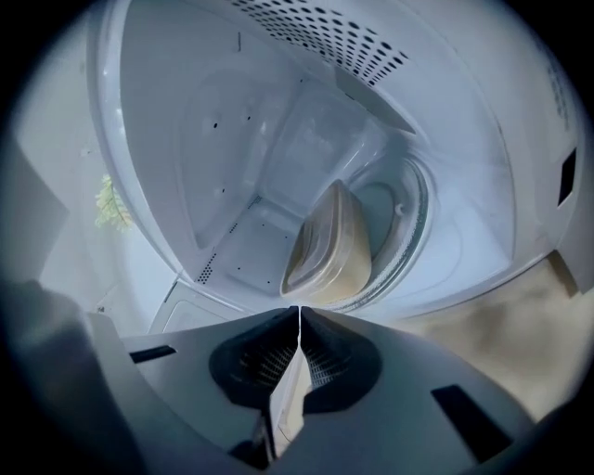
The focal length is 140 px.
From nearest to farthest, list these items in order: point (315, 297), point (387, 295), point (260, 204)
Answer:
point (387, 295) < point (315, 297) < point (260, 204)

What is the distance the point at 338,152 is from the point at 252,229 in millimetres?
251

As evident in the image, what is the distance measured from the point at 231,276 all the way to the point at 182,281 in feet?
0.27

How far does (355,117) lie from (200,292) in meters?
0.41

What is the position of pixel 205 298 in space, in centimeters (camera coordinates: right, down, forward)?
(-15.1, 9.6, 19.2)

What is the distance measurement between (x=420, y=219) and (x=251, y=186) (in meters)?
0.33

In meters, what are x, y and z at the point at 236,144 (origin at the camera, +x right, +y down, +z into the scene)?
(-0.088, -0.133, 0.165)

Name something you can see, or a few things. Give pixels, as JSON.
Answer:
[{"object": "glass turntable", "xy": [412, 223]}, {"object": "beige food container", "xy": [329, 250]}]

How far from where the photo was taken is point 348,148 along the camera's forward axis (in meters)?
0.25

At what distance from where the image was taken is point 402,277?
9.3 centimetres

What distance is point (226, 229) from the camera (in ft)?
0.88

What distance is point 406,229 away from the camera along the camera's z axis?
0.11 meters

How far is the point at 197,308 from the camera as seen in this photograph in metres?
0.18

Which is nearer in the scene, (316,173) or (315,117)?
(315,117)

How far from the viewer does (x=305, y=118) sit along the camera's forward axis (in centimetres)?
22.0

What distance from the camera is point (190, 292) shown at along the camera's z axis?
0.18m

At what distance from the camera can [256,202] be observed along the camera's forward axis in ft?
1.17

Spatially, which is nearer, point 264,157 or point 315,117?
point 315,117
